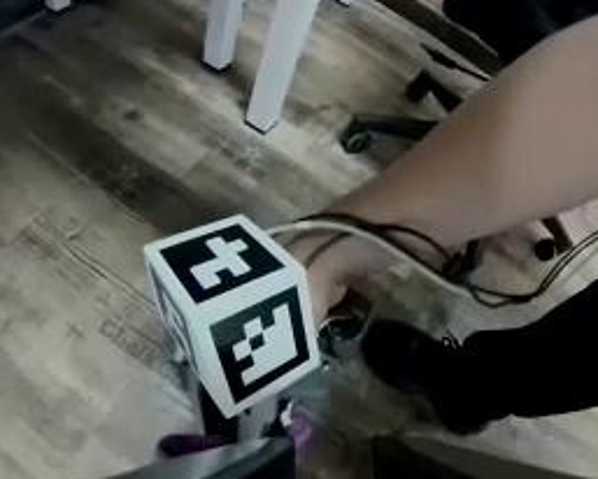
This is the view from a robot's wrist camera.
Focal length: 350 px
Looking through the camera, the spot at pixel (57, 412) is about 40 cm away.
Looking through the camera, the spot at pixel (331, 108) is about 87 cm away.
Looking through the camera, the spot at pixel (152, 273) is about 19 cm away.
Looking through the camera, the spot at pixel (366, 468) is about 47 cm away.
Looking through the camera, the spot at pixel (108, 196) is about 59 cm away.
